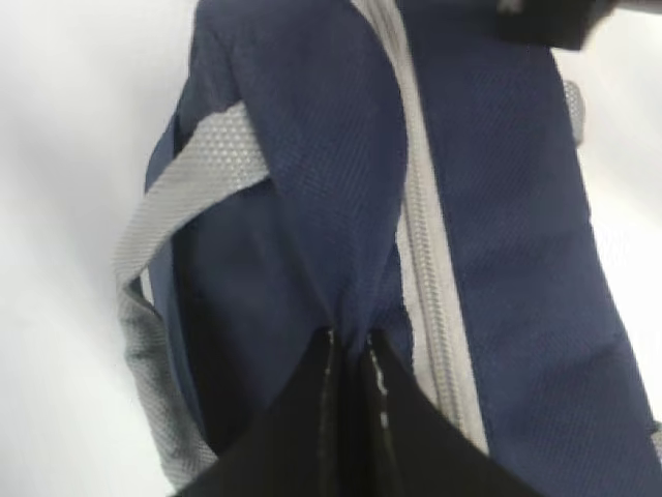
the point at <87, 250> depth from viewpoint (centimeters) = 32.1
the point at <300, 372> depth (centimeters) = 9.5
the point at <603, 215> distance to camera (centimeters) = 39.2
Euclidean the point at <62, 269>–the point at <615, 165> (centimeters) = 40.3
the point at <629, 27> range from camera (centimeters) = 41.4
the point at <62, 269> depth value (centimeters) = 31.8
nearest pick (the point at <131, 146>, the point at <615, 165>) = point at <131, 146>
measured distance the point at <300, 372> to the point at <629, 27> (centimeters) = 44.6
